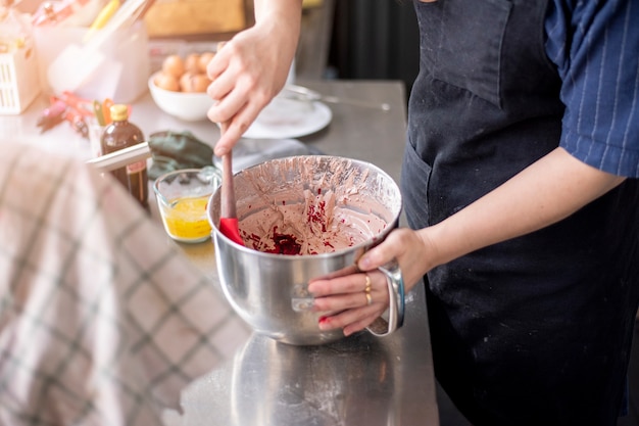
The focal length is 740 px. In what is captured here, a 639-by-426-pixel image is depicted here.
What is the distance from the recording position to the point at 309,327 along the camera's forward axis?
0.96 m

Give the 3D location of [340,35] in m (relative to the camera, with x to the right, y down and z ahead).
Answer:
(0.10, -0.82, 3.39)

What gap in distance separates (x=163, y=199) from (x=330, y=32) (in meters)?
1.99

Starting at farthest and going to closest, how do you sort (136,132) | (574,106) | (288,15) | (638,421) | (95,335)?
(638,421), (136,132), (288,15), (574,106), (95,335)

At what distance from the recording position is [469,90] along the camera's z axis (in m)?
1.11

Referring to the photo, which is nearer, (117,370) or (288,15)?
(117,370)

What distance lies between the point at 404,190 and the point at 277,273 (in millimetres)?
531

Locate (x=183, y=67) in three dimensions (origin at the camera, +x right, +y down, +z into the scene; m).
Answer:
(-0.33, -0.35, 1.80)

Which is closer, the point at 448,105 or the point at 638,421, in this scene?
the point at 448,105

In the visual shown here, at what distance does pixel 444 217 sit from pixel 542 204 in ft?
1.01

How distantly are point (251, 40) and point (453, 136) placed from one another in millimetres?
346

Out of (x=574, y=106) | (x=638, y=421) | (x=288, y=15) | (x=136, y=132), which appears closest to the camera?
(x=574, y=106)

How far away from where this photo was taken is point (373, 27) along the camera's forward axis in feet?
11.0

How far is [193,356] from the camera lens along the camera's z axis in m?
0.72

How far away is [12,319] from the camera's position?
0.62 m

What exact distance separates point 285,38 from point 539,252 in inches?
20.2

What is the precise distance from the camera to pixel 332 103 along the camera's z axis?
1950 millimetres

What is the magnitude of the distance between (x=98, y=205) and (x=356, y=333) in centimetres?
52

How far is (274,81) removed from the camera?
1082 millimetres

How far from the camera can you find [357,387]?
0.98 m

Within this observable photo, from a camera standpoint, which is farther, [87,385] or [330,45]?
[330,45]

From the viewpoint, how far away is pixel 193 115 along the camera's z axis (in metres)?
1.75

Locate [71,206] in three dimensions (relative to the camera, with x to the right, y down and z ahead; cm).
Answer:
(-21, -1, 62)
